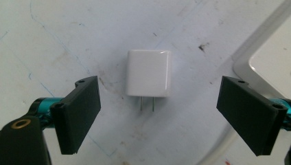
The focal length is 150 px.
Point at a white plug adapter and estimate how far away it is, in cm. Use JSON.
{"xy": [149, 73], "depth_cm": 15.2}
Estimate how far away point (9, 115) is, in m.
0.186
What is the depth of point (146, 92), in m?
0.149
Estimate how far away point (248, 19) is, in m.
0.176
